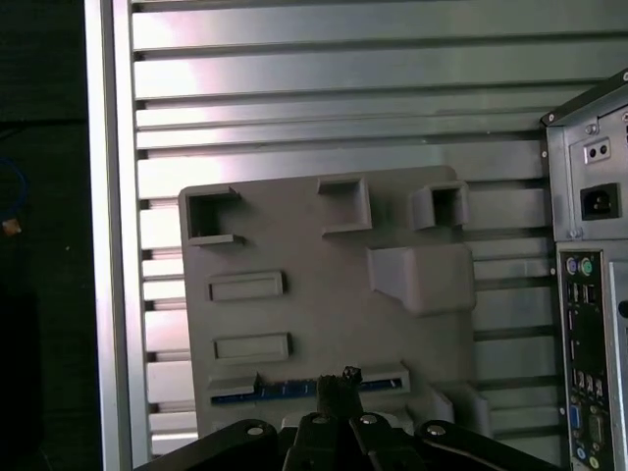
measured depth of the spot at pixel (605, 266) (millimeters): 250
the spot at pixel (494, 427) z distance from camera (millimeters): 306
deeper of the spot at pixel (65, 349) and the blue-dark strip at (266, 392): spot at pixel (65, 349)
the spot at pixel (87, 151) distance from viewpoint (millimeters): 1122
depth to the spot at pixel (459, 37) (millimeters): 314
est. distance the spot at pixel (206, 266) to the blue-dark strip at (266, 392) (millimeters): 103
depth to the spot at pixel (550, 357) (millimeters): 307
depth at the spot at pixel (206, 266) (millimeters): 297
